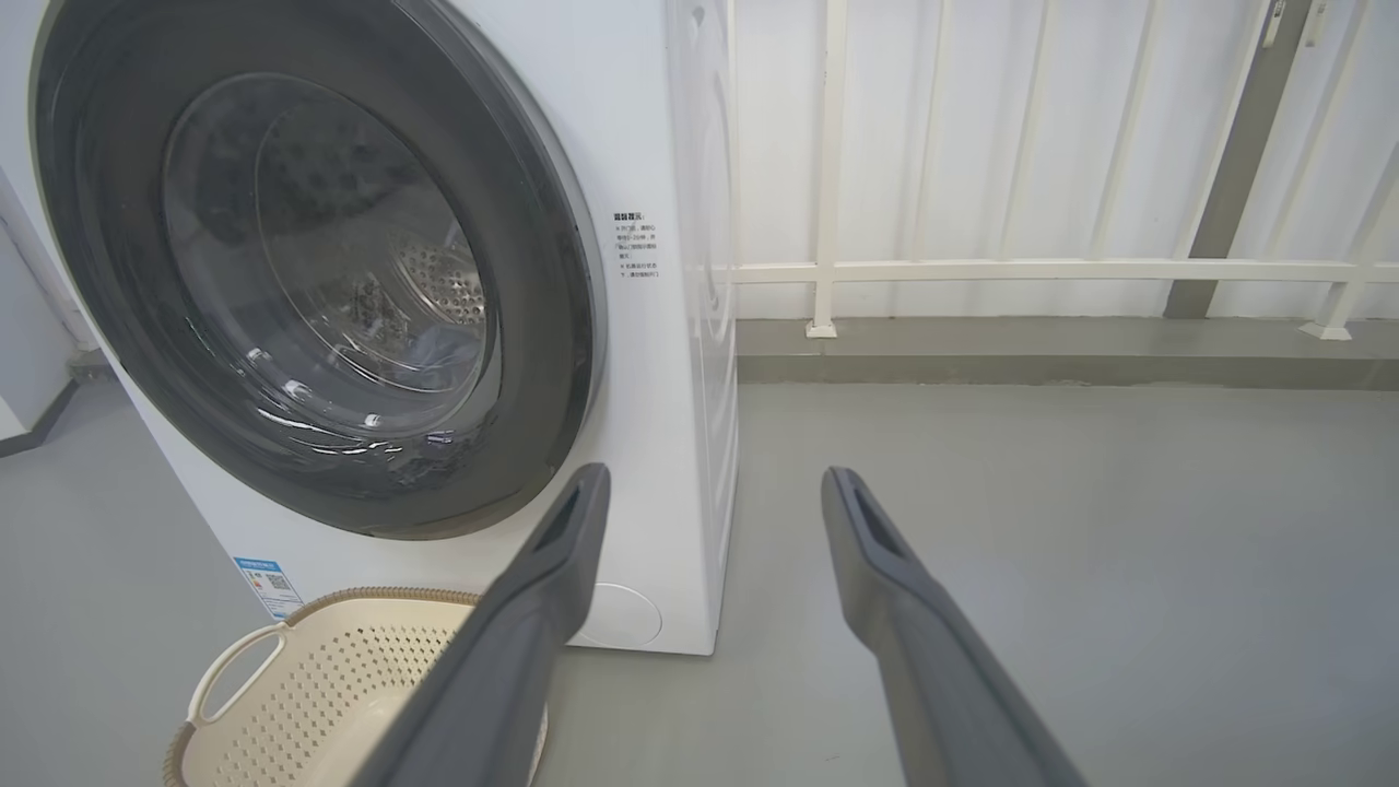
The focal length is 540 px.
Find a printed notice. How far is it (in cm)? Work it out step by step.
Position in the image: (634, 242)
Endpoints: (634, 212), (637, 278)
Size in pixels = sqrt((637 - 634)**2 + (278 - 212)**2) = 66 px
Actual size ~ 4.6 cm
Distance = focal length * actual size / size in pixels = 540 * 4.6 / 66 = 37.6 cm
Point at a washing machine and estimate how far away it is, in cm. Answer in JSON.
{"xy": [376, 198], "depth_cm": 43.8}
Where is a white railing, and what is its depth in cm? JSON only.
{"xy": [1042, 269], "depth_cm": 113.3}
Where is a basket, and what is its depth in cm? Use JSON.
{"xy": [289, 736], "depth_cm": 50.6}
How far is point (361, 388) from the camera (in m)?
0.530
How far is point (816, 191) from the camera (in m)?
1.124
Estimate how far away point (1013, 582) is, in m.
0.679
